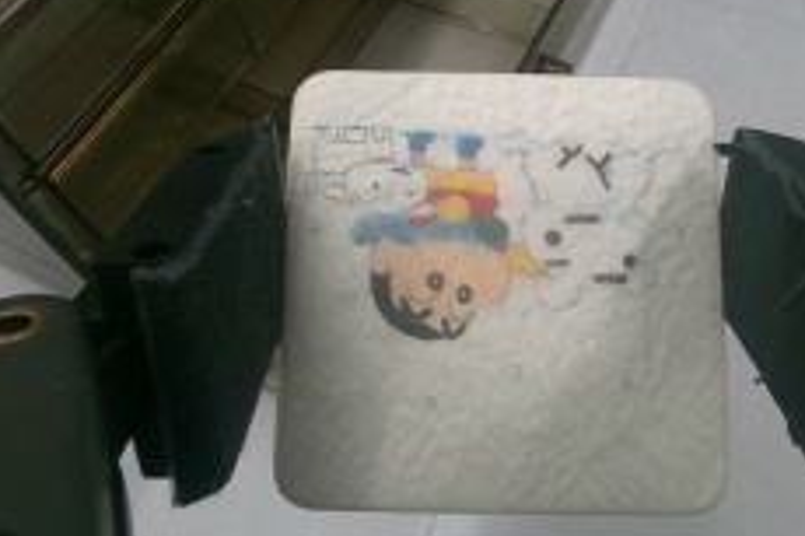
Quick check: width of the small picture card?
2.0 inches.
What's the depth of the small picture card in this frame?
3.4 inches.
